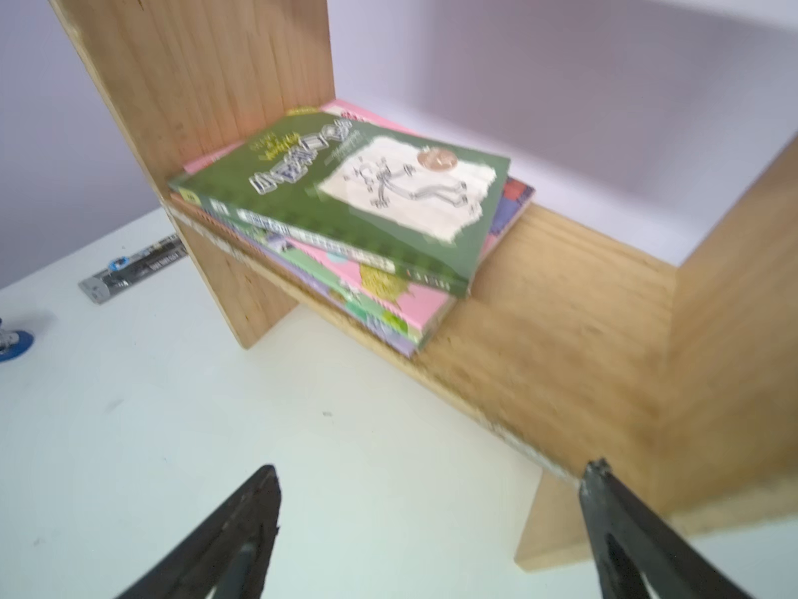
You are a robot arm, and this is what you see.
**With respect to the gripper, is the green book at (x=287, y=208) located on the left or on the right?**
To bring the tool in line with the green book at (x=287, y=208), nudge it left.

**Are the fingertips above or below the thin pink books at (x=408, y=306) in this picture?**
The fingertips appear below the thin pink books at (x=408, y=306) in the picture.

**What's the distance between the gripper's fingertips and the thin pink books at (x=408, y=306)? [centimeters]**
From the fingertips, the distance to the thin pink books at (x=408, y=306) comes to 10.7cm.

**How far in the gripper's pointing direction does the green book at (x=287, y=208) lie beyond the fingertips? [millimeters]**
Depth-wise, along the approach, the green book at (x=287, y=208) lies in front of the fingers by 162mm.

